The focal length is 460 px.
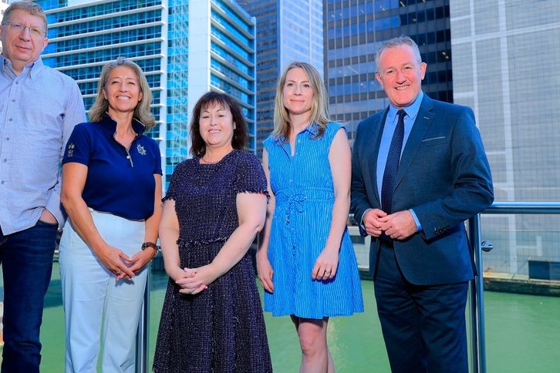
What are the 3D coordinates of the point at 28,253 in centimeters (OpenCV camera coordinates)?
(-100, 27, 178)

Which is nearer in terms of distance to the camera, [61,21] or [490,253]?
[490,253]

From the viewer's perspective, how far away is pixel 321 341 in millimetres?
1865

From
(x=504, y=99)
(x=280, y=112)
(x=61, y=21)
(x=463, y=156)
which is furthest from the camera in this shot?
(x=61, y=21)

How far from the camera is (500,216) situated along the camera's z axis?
204cm

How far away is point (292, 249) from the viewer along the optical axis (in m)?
1.89

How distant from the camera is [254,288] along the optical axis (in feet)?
5.86

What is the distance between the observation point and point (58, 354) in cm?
205

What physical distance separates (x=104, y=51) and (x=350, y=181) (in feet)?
192

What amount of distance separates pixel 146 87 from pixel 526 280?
1.95m

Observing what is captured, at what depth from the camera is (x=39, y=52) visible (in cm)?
191

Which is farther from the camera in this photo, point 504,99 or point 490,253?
point 504,99

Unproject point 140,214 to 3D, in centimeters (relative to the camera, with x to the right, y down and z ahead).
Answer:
(-59, 12, 191)

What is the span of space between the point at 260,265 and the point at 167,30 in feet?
181

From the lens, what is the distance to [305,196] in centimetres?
189

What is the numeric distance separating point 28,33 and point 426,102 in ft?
5.52

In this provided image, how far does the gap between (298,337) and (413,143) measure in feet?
2.89

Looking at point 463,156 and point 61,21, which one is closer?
point 463,156

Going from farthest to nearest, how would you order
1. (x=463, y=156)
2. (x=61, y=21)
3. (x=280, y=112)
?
(x=61, y=21), (x=280, y=112), (x=463, y=156)

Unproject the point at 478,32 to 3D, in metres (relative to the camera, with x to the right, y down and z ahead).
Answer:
(19.26, -15.01, 45.95)

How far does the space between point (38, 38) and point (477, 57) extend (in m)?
49.7

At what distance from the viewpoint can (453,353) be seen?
1705 millimetres

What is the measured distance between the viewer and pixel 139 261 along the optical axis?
1868 mm
